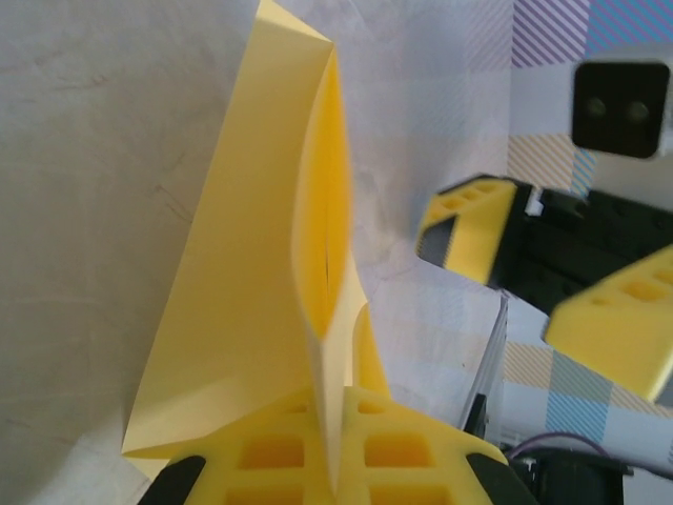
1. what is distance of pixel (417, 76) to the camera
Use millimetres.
~226 millimetres.
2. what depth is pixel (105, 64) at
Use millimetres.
~79 millimetres.
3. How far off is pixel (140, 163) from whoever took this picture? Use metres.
~0.088 metres.
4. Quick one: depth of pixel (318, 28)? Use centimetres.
~13.9 centimetres.
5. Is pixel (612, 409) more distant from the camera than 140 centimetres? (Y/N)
N.
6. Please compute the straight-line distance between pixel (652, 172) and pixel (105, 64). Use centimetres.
~21.0 centimetres.
